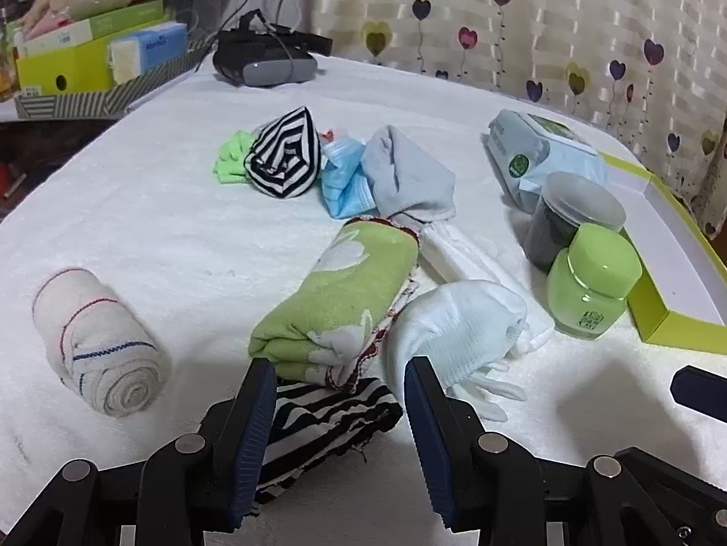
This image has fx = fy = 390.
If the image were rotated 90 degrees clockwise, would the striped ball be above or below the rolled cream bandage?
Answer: Below.
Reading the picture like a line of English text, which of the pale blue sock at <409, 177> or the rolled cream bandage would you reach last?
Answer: The pale blue sock.
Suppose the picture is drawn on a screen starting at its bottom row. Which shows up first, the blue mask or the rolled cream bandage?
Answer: The rolled cream bandage.
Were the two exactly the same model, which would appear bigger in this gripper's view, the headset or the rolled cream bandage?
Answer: The rolled cream bandage.
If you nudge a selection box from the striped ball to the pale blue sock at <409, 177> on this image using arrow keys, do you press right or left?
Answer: Right.
